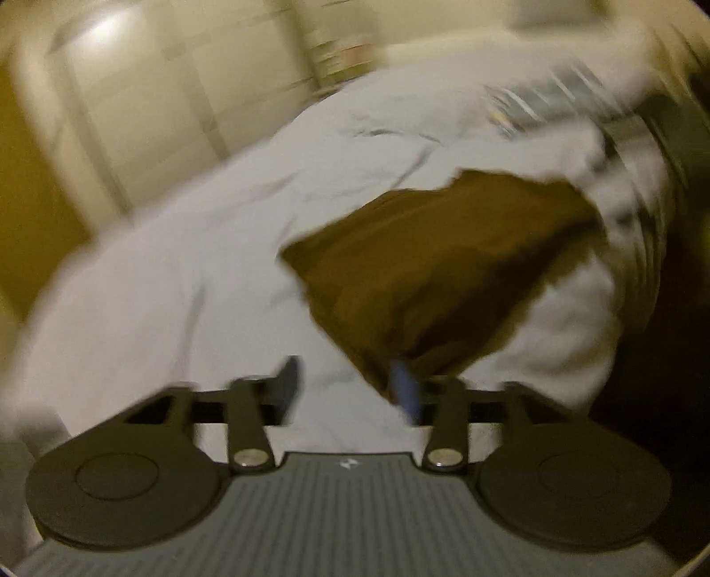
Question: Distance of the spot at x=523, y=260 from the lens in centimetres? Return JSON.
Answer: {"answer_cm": 24}

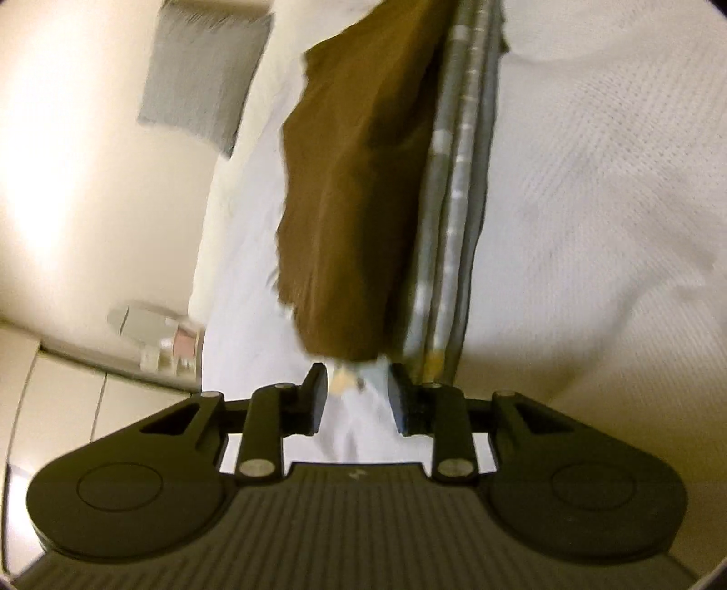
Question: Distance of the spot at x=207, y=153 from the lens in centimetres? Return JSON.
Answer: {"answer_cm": 118}

